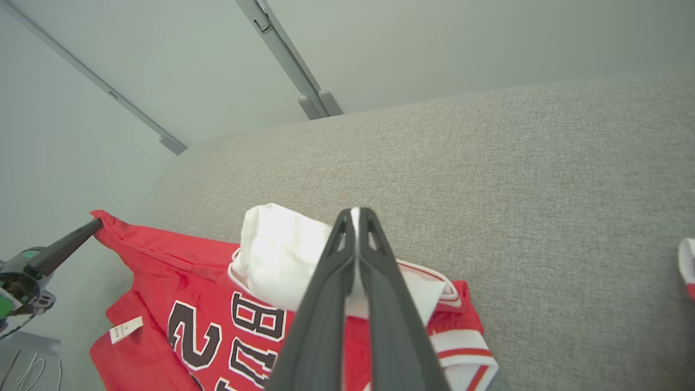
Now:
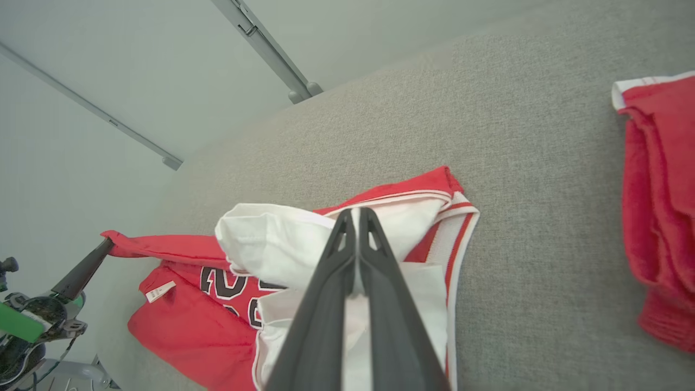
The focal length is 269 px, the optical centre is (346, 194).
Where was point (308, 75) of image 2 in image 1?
[321, 83]
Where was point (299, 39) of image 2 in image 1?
[317, 45]
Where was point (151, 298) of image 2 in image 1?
[114, 338]
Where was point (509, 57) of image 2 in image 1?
[557, 150]
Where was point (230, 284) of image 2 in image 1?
[198, 349]
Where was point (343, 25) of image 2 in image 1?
[366, 39]
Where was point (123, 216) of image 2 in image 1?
[111, 193]
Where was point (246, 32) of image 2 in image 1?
[262, 29]
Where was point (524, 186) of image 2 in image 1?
[558, 348]
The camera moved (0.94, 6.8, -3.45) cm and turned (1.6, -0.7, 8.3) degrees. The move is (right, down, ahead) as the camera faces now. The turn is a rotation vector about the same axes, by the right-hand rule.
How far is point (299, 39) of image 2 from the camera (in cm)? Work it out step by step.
In image 1: (317, 45)
Lens distortion: small
With the camera's turn undone = (317, 45) rotated by (-1.6, 0.7, -8.3) degrees = (300, 60)
Disparity in y = 60 − 39 = 21 px
Pixels from centre = 60 − 194 = -134 px
Depth = (focal length × move down − pixels from centre × move ahead) / disparity = (269 × 6.8 − (-134) × (-3.45)) / 21 = (1829.2 − 462.3) / 21 = 1366.9 / 21 = 65.1 cm
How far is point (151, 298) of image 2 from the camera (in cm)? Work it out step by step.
In image 1: (114, 338)
Lens distortion: too large to triangulate
Estimated depth ≈ 29.4 cm
